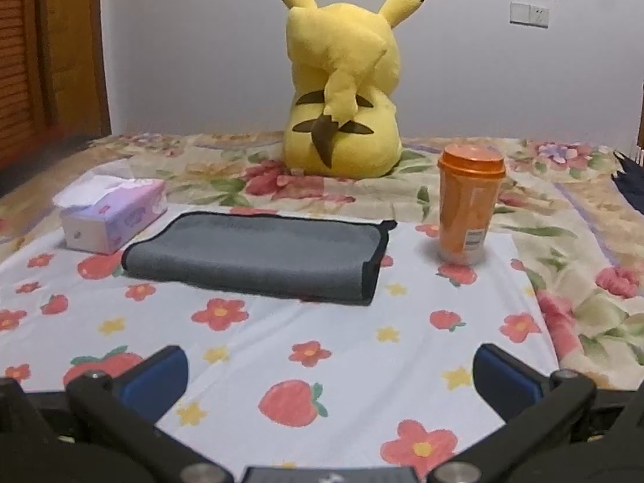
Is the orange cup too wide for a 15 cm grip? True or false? False.
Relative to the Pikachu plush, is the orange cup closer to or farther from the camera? Closer.
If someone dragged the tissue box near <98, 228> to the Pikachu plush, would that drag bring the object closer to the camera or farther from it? Farther.
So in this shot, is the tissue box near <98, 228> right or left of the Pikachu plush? Left.
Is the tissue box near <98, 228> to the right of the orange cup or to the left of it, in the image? Left.
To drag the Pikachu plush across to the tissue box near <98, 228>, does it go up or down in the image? Down.
